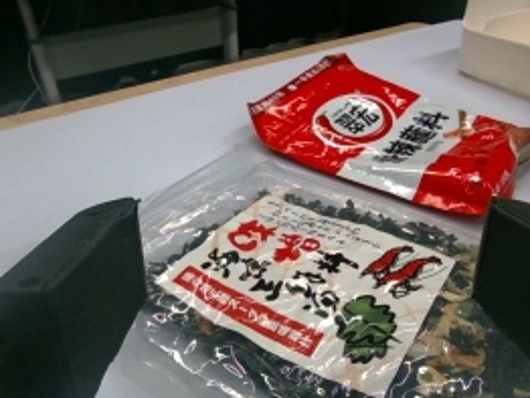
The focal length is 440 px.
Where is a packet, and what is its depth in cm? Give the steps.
Pixel: (357, 126)
Opposite edges: (276, 91), (512, 183)
Size in the image = sqrt((512 - 276)^2 + (183 - 91)^2) = 253 px
Actual size: about 20.7 cm
Distance from the camera = focal length * actual size / size in the image = 440 * 20.7 / 253 = 36.0 cm
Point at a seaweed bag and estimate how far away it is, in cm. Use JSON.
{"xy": [310, 314], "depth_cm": 19.9}
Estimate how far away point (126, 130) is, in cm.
38.4
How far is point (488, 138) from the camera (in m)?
0.34
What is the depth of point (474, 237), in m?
0.27
